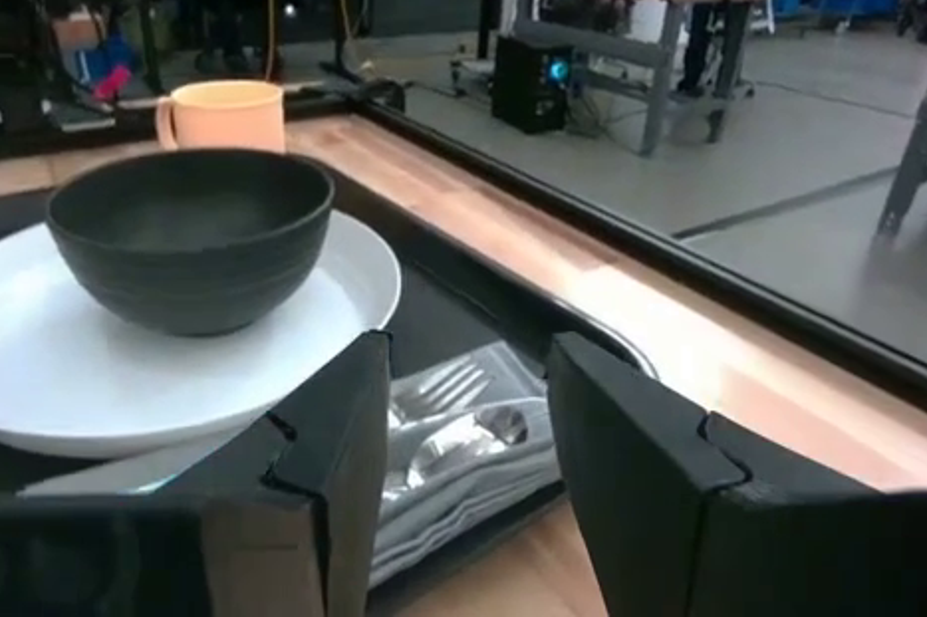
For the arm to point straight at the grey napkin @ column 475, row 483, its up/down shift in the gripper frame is 103 millimeters down.
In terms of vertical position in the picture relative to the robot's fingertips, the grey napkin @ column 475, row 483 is further down.
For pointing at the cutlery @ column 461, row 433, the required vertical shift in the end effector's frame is down.
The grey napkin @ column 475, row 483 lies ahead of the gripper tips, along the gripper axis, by 94 millimeters.
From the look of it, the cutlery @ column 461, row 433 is 270 millimeters from the camera.
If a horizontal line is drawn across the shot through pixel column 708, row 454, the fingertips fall above it.
